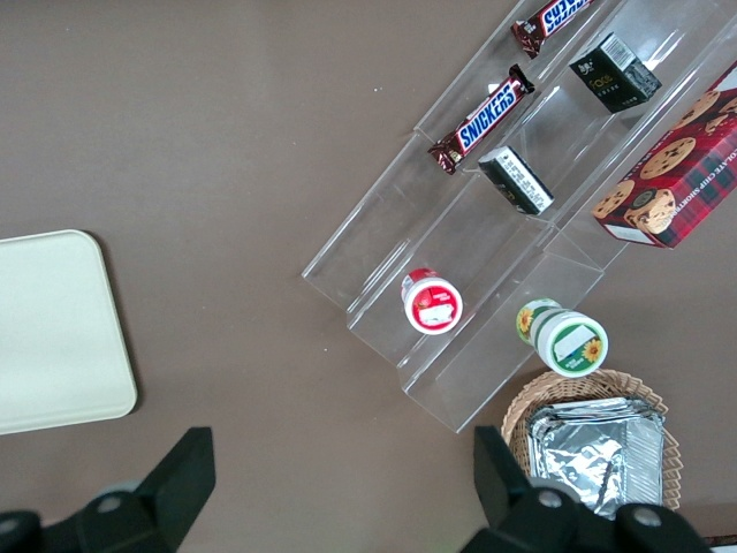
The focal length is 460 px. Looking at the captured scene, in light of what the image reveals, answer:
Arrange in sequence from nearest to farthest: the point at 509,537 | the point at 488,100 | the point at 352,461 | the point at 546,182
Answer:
the point at 509,537 → the point at 488,100 → the point at 546,182 → the point at 352,461

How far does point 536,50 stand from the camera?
1.695 feet

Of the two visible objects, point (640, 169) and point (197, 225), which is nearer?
point (640, 169)

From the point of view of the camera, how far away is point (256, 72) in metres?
0.55

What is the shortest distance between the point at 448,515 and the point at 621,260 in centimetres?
43.2

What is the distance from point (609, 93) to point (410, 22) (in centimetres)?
24.4

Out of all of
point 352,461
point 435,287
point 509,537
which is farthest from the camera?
point 352,461

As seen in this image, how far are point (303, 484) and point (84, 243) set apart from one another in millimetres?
432

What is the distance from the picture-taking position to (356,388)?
2.054 ft

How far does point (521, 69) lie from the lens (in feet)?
1.70

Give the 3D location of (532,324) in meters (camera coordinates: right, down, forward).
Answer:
(0.149, 0.049, 0.433)

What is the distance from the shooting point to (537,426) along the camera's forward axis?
1.921 feet

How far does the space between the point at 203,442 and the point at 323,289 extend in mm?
470

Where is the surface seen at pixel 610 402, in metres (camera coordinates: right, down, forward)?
(0.299, 0.165, 0.584)

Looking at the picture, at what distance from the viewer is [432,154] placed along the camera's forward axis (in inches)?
20.82

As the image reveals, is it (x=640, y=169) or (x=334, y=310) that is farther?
(x=334, y=310)

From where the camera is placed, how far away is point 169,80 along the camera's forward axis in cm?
54.9

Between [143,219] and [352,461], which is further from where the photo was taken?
[352,461]

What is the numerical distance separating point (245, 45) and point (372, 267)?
12.08 inches

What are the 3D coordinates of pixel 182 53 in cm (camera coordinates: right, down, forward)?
(-22.8, -26.0, 54.4)

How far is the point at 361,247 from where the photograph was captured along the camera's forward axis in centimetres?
59.2

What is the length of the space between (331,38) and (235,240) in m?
0.27

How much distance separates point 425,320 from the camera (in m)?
0.41
